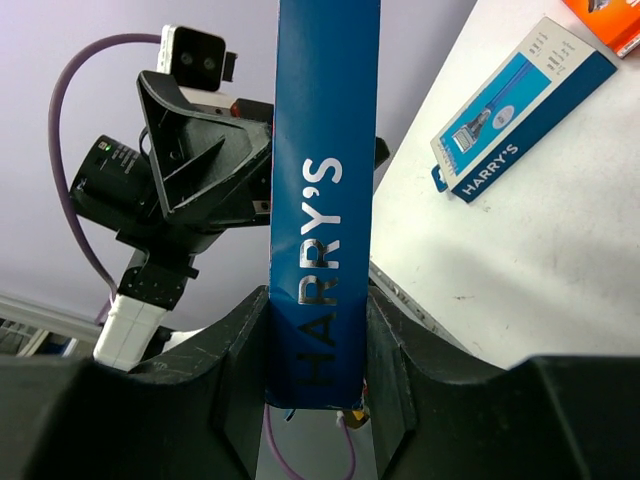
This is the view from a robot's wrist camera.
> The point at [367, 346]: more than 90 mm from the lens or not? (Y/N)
Y
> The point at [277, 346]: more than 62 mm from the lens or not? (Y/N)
Y
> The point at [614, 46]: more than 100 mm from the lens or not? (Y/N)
Y
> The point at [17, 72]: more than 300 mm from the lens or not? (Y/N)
Y
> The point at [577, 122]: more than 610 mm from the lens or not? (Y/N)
N
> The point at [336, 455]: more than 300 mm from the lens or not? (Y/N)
Y
